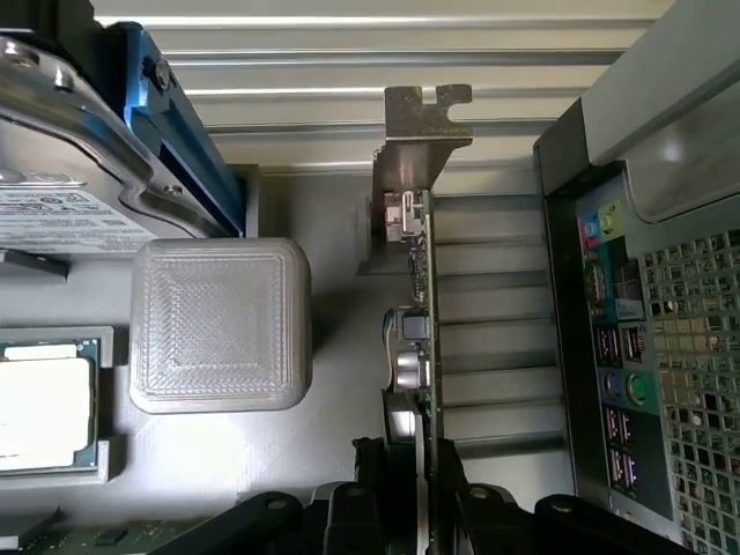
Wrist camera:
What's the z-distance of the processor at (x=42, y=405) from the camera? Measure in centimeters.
18.5 centimeters.
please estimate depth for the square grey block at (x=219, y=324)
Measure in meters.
0.073 meters.
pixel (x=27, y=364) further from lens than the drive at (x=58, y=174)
Yes.
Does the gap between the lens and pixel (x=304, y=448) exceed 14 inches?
No.
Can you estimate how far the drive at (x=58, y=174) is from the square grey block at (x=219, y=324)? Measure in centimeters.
6.6 centimeters.
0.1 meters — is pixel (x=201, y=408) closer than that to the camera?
Yes.
